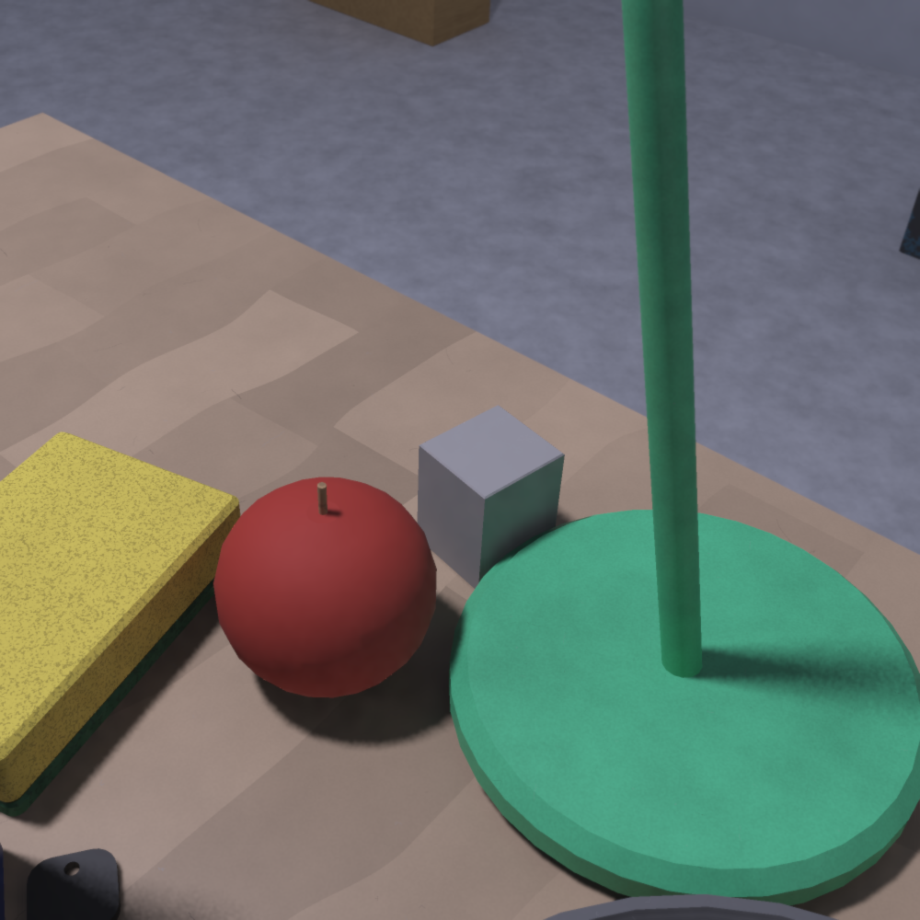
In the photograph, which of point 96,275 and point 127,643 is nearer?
point 127,643

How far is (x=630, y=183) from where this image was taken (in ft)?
7.724

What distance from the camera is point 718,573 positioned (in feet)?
1.235

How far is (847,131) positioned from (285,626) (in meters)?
2.548

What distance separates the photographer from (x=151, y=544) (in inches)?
14.24

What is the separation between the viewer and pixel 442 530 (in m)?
0.391

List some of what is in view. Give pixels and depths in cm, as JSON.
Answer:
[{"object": "block", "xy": [486, 490], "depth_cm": 36.4}]

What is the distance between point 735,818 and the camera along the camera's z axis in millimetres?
309

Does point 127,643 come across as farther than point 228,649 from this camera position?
No

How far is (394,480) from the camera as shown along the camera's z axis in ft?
1.411

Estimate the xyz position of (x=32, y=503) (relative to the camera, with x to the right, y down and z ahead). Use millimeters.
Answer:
(-136, 14, 373)

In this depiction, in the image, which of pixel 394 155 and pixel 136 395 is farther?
pixel 394 155

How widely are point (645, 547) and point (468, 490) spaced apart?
6.3 centimetres

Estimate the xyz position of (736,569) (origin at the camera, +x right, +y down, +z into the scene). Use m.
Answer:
(0.089, 0.035, 0.378)

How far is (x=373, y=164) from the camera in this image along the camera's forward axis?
7.785ft

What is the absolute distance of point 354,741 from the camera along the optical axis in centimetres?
34.4

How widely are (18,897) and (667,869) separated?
0.549 ft

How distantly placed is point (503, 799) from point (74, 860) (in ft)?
0.376
